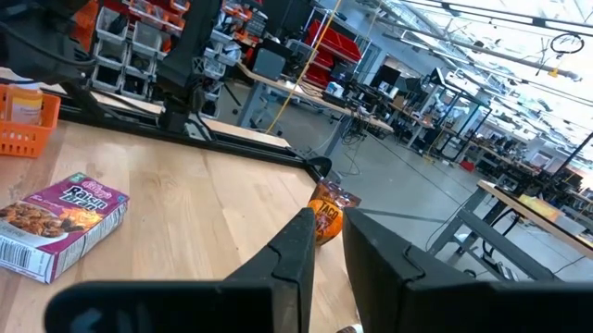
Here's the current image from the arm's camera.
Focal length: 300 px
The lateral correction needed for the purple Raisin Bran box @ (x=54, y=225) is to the left.
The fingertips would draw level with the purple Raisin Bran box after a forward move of 0.16 m.
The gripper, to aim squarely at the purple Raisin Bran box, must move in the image down.
